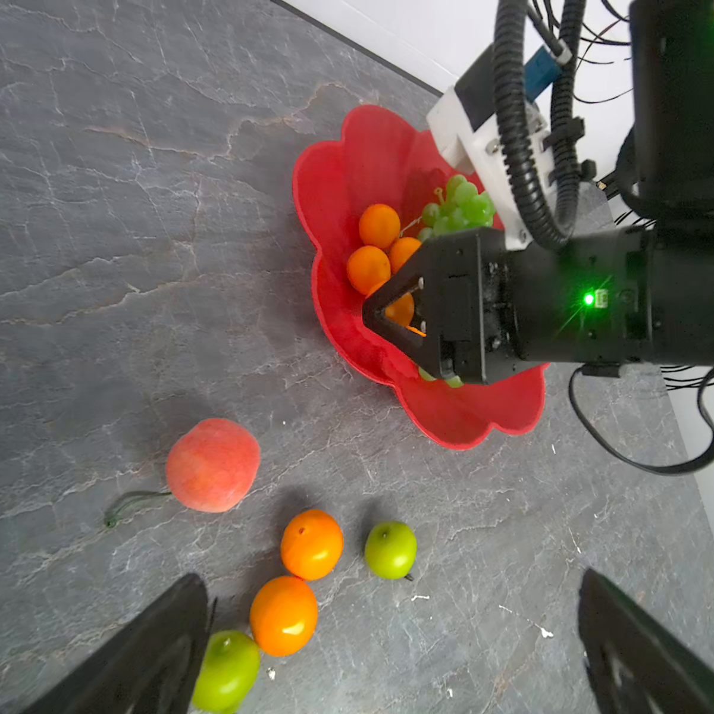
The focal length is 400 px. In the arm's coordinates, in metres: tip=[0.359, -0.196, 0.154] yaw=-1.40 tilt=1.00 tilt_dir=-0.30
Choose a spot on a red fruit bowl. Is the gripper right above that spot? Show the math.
Red fruit bowl: at (384, 165)
Where the gripper would land: (223, 564)
Gap right in the picture ≈ 0.077 m
Gap up in the picture ≈ 0.272 m
Picture right, in the arm's axes = (cos(yaw), sin(yaw)) = (cos(-1.40), sin(-1.40)) = (0.170, -0.985)
Picture up, in the arm's axes = (-sin(yaw), cos(yaw)) = (0.985, 0.170)
Move = gap right · picture right + gap up · picture up = 0.077 · (0.170, -0.985) + 0.272 · (0.985, 0.170) = (0.281, -0.030) m
Goal = tip + move = (0.359, -0.196) + (0.281, -0.030) = (0.640, -0.226) m
Distance to move = √(0.281² + (-0.030)²) = 0.283 m
Lined up (within 0.02 m)? 0.283 ≥ 0.02, so no
